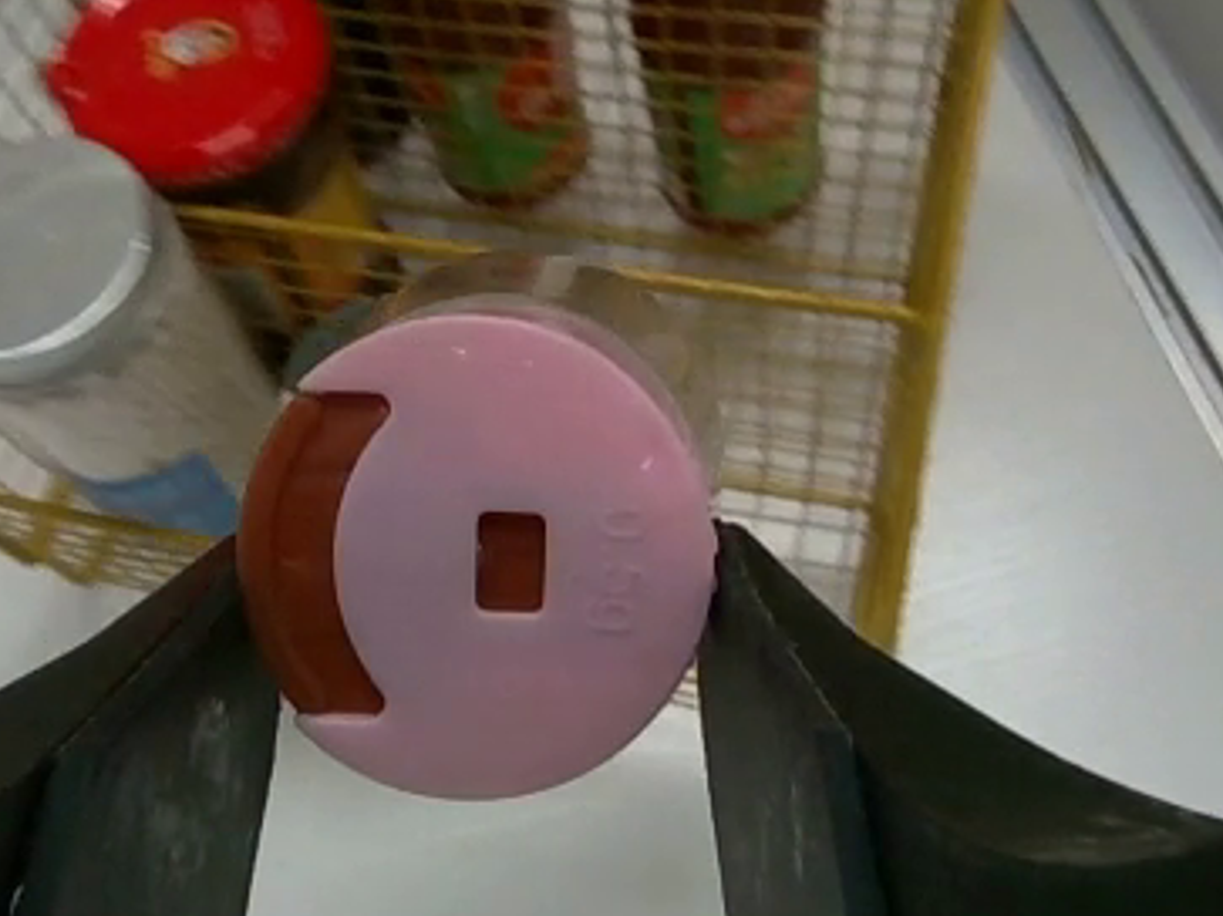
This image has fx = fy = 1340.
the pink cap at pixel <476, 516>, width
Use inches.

1.7

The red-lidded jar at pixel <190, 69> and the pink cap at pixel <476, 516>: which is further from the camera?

red-lidded jar

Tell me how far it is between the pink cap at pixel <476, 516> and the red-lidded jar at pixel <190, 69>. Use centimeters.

22.0

